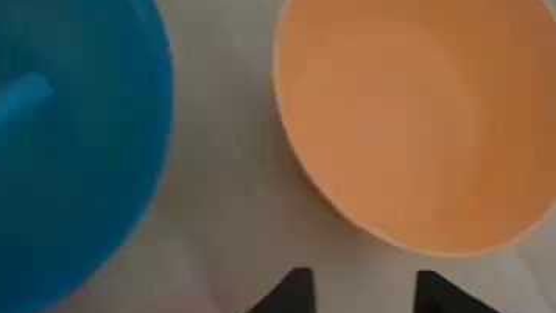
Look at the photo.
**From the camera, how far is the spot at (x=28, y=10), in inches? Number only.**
9.4

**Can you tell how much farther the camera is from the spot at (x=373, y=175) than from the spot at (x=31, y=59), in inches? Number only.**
1.9

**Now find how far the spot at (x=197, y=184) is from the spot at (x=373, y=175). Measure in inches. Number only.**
4.0

